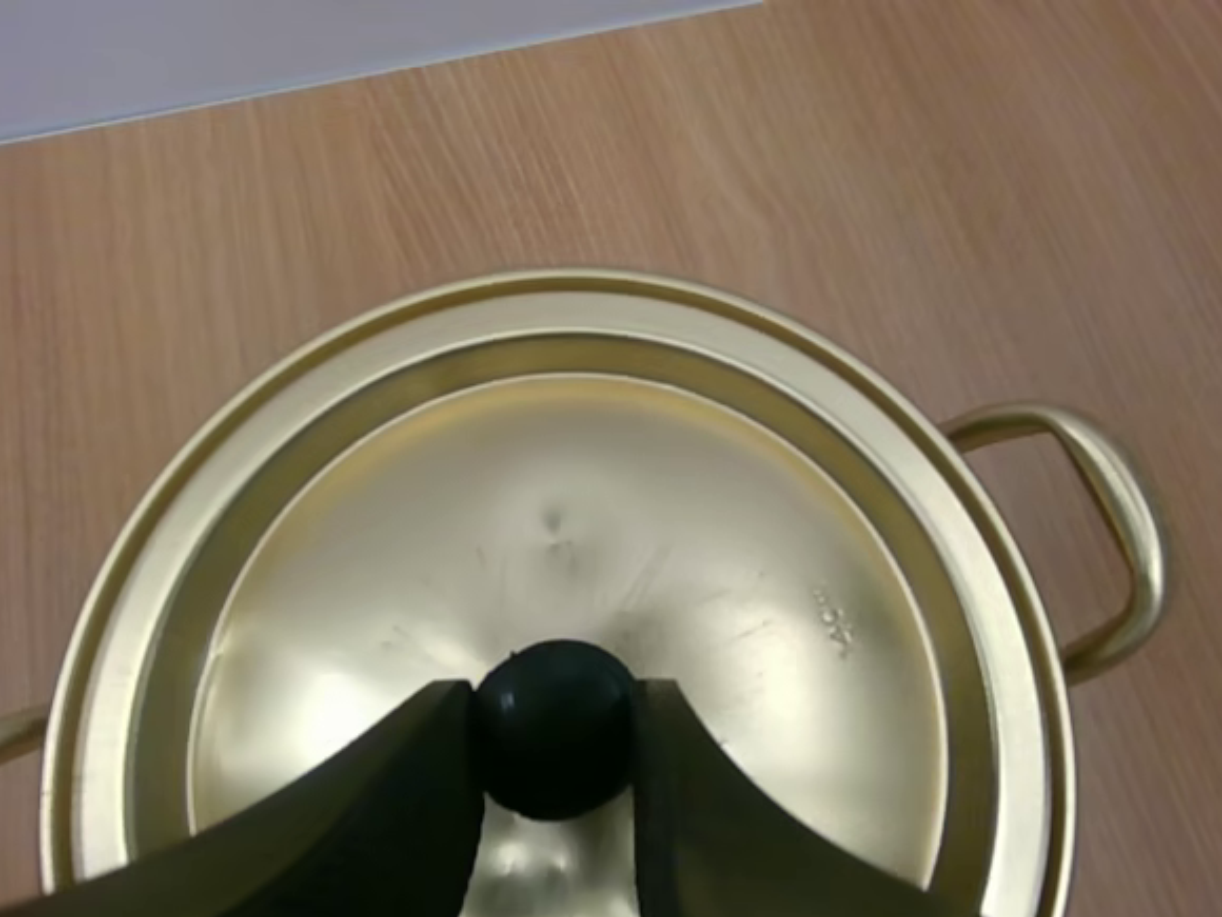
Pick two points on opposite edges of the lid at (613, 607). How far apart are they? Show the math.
Physical span ≈ 17.1 cm
Edge pixels: (111, 558), (1052, 650)
Span in pixels = √((1052 − 111)² + (650 − 558)²) = 945 px
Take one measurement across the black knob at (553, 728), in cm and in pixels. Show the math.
Physical span ≈ 2.6 cm
Edge pixels: (553, 641), (553, 818)
Span in pixels = 818 − 641 = 177 px
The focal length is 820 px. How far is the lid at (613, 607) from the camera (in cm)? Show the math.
Depth = focal length × physical span ÷ span in pixels = 820 × 17.1 ÷ 945 = 14.8 cm
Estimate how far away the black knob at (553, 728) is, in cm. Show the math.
Depth = focal length × physical span ÷ span in pixels = 820 × 2.6 ÷ 177 = 12.0 cm
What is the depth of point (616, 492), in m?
0.160
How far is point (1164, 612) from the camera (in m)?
0.225
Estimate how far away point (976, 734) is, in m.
0.145
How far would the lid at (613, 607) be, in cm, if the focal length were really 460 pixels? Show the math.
Depth = focal length × physical span ÷ span in pixels = 460 × 17.1 ÷ 945 = 8.3 cm
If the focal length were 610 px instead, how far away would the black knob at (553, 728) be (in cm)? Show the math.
Depth = focal length × physical span ÷ span in pixels = 610 × 2.6 ÷ 177 = 9.0 cm
